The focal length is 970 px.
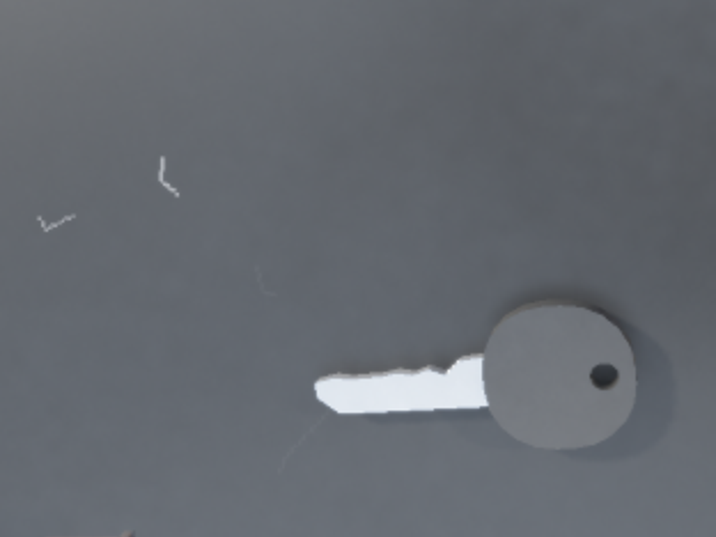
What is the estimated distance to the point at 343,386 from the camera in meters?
0.14

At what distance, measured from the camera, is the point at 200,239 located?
143mm

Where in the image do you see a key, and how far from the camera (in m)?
(517, 377), 0.133 m

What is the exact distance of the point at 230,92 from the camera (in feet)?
0.45

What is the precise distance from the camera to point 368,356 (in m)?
0.14

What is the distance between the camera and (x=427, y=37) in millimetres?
127

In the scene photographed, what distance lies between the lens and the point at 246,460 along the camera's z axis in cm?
15.2

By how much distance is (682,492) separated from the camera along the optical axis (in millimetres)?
134

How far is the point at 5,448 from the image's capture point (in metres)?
0.16
